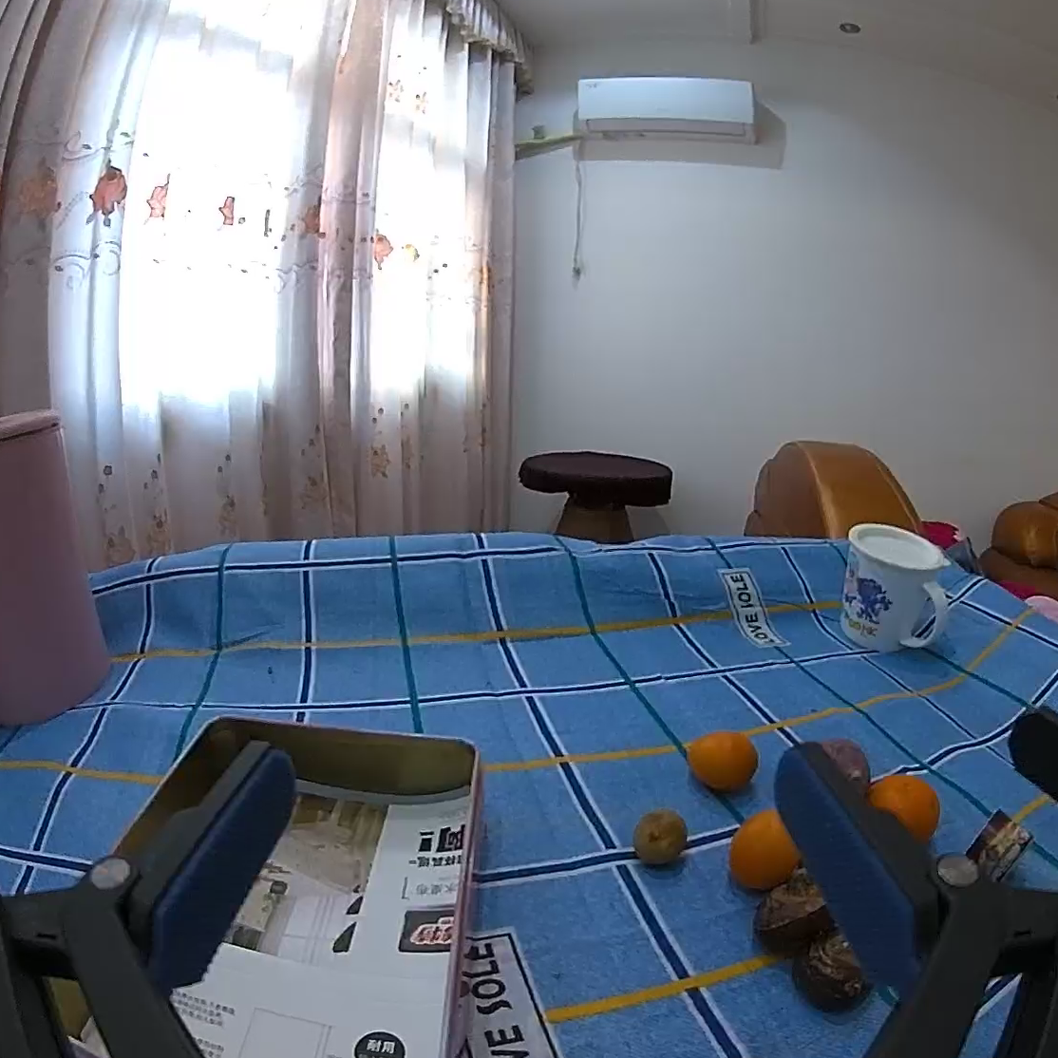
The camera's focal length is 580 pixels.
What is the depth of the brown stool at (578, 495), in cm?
223.7
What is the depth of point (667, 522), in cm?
265.0
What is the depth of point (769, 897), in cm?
21.2
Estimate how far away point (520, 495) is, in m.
2.699
